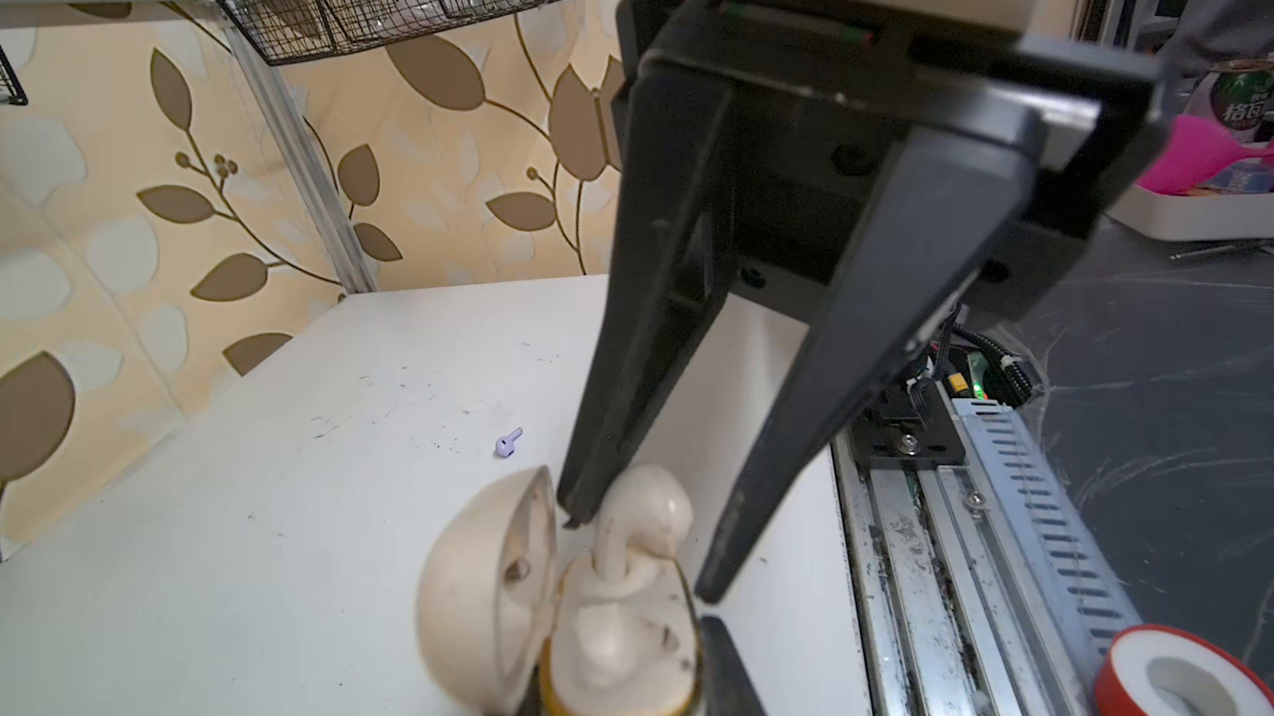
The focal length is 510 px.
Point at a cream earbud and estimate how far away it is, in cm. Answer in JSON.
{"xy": [645, 515], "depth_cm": 9.7}
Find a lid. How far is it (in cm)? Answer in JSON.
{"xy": [486, 586], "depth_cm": 6.4}
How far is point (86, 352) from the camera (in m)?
0.542
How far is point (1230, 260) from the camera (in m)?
0.472
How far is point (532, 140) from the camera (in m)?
0.720
